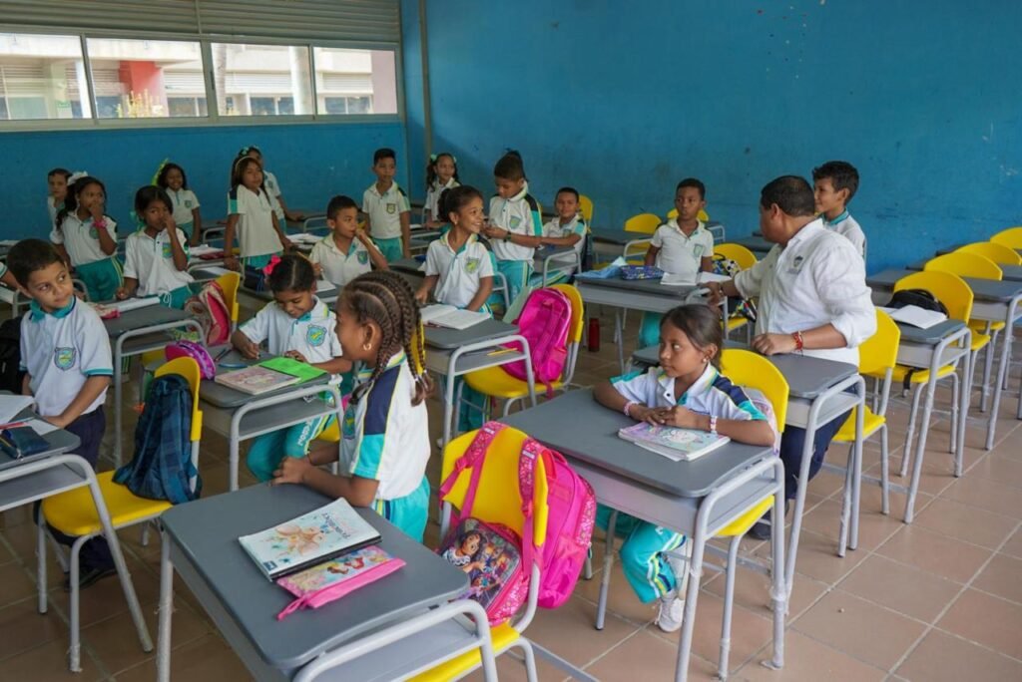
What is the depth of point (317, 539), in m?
1.485
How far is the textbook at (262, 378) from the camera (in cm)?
256.9
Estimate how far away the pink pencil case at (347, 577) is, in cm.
136.2
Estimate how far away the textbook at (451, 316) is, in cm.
332.2
